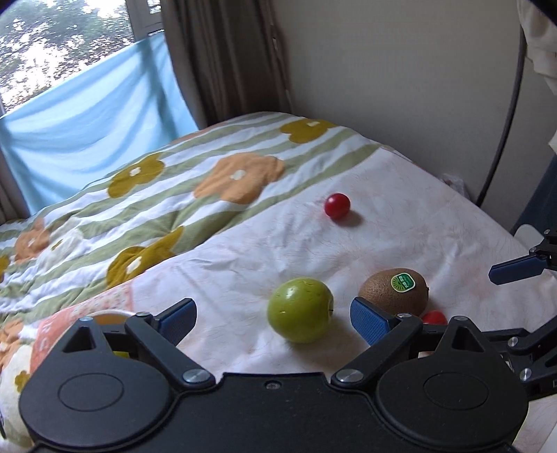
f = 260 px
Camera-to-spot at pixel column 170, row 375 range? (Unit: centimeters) 6.1
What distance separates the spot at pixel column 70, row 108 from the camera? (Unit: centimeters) 91.4
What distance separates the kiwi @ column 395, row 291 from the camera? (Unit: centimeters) 19.3
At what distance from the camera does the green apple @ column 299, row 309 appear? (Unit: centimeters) 18.9
